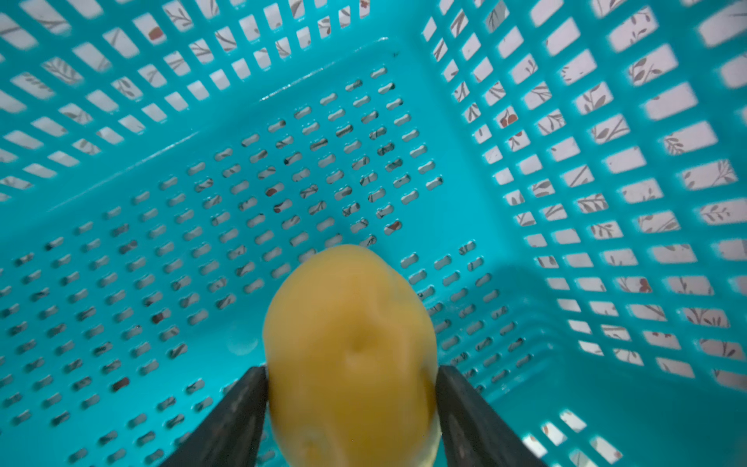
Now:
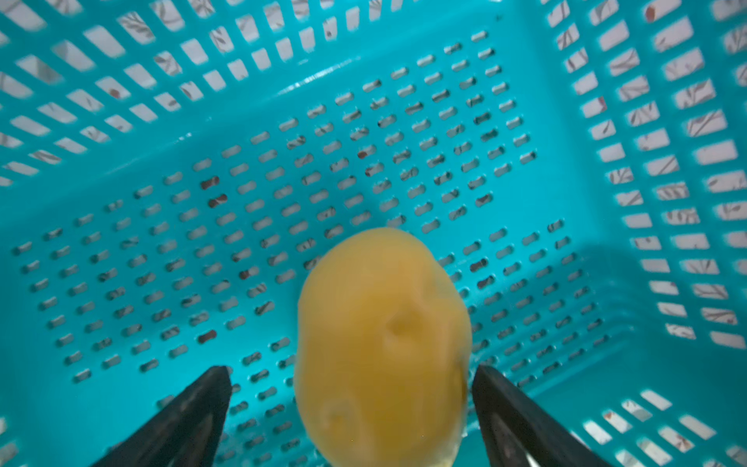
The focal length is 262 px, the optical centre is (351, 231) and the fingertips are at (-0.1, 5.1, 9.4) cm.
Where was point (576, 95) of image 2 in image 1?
[467, 124]
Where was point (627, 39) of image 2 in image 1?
[492, 72]
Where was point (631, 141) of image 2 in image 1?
[515, 166]
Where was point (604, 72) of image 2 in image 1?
[483, 102]
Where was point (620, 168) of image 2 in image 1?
[513, 191]
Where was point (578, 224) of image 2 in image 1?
[489, 245]
